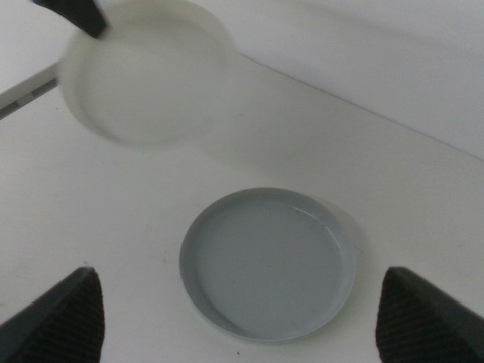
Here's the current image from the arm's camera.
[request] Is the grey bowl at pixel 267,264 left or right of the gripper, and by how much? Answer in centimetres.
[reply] right by 4.9 centimetres
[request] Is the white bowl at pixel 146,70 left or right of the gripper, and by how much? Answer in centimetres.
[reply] left by 8.2 centimetres
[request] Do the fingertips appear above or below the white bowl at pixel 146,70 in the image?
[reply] below
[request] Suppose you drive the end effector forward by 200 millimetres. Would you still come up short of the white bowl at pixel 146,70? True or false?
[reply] true
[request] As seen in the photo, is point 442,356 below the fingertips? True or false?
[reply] true
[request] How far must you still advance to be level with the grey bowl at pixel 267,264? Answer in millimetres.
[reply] approximately 329 millimetres
